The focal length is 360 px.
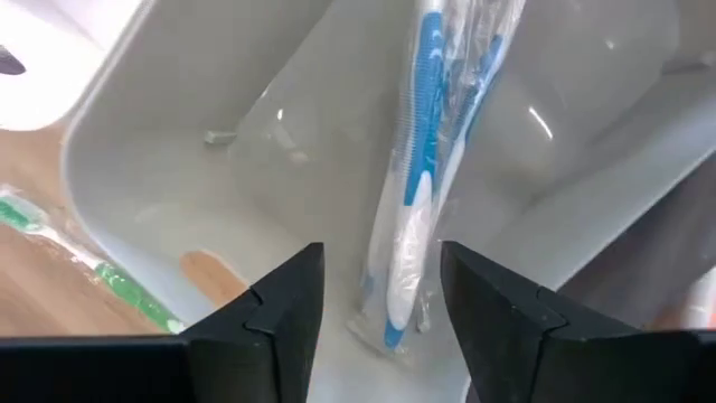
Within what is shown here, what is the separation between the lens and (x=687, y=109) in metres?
0.120

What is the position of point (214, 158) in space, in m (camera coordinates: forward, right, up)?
(0.164, -0.064, 0.018)

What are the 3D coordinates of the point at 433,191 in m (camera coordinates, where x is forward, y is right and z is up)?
(0.126, 0.026, 0.002)

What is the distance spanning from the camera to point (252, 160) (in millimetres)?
173

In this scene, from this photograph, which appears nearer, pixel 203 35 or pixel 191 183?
pixel 203 35

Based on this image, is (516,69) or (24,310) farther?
(24,310)

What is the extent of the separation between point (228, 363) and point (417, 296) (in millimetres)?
108

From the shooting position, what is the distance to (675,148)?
111mm

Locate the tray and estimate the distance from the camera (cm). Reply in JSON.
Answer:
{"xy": [169, 134], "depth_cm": 13.0}

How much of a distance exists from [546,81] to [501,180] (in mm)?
44

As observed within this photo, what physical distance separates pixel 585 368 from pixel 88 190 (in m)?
0.125

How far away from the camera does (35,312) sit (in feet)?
0.696

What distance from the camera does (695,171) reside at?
107 millimetres

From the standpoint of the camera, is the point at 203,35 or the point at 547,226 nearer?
the point at 203,35

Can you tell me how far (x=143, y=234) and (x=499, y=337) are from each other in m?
0.106

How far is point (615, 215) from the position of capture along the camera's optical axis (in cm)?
11.1

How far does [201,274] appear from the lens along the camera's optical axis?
122 mm

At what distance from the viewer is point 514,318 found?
70mm

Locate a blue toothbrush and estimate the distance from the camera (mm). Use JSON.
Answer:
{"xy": [416, 180], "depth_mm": 122}
